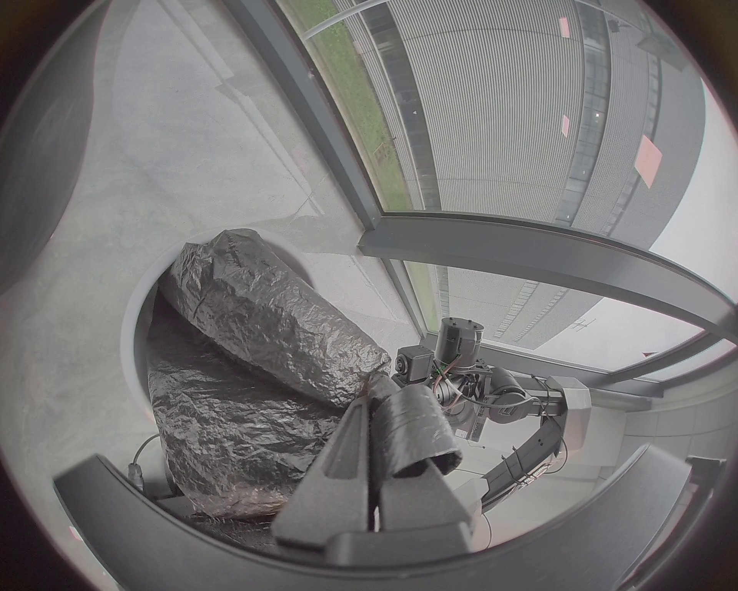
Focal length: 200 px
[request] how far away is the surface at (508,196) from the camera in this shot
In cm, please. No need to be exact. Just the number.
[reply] 44
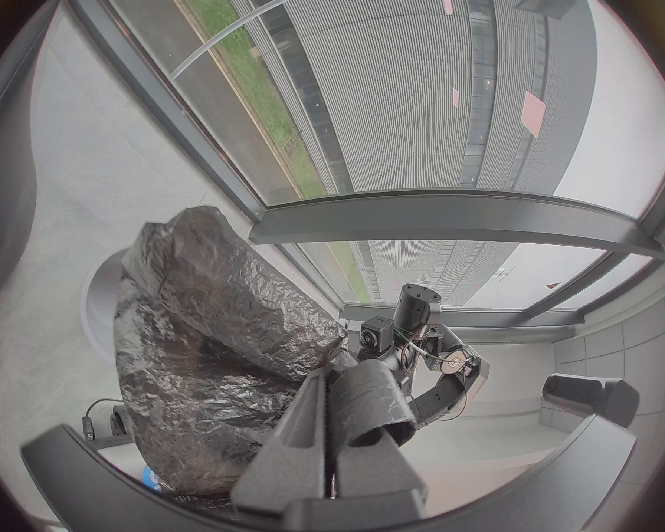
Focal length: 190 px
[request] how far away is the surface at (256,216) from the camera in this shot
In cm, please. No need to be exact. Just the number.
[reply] 77
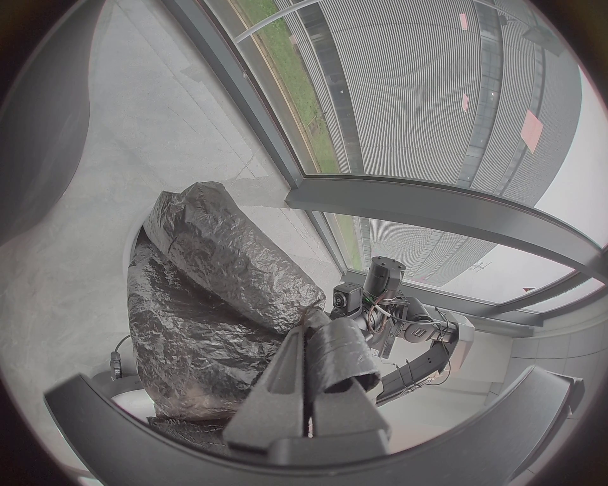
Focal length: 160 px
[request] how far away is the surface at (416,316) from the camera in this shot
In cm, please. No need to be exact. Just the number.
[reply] 22
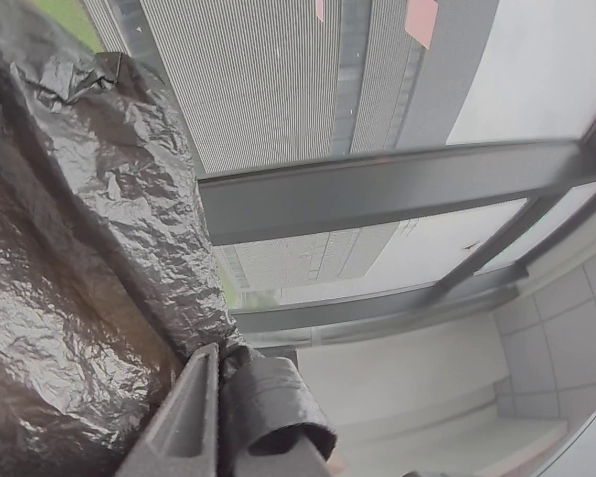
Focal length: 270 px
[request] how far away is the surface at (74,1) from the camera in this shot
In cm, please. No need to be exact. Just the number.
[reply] 21
